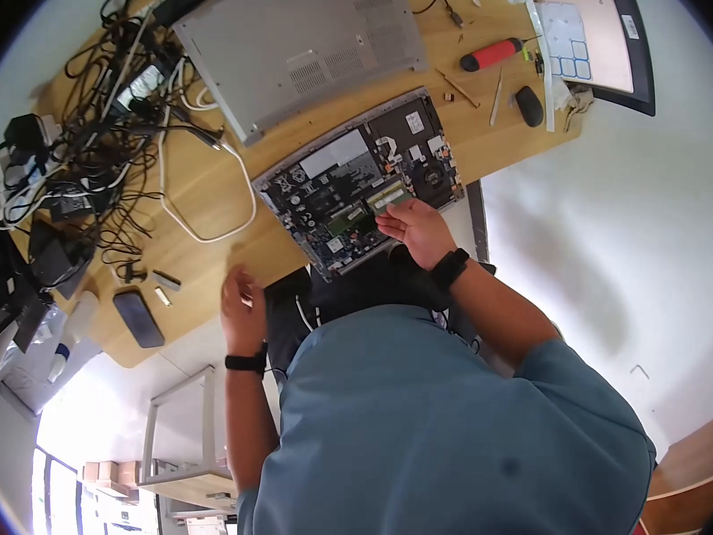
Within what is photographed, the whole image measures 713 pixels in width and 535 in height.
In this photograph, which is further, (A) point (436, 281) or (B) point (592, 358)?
(B) point (592, 358)

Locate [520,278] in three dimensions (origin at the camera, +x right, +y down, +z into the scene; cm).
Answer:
(71.3, 4.1, 104.4)

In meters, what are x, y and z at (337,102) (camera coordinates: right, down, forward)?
(-0.030, -0.253, 0.366)

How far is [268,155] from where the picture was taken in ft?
1.246

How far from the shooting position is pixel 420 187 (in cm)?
47.0

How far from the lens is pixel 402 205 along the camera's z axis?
0.443 m

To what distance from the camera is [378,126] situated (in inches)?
15.32

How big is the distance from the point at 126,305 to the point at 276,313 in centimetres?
36.2

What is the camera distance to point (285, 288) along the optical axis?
0.739 meters

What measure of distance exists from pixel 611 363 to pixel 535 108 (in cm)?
78.4

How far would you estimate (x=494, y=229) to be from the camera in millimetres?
1245

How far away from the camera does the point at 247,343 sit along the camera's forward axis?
385 mm

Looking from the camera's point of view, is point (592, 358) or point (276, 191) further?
point (592, 358)

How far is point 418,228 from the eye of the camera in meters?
0.408

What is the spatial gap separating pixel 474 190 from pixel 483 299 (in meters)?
1.100

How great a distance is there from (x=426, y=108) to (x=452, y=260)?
0.255 m

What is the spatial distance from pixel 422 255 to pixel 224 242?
326mm

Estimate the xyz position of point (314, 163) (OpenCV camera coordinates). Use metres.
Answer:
(-0.064, -0.158, 0.392)

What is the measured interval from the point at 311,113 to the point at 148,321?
490mm

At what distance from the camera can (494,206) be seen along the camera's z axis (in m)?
1.155
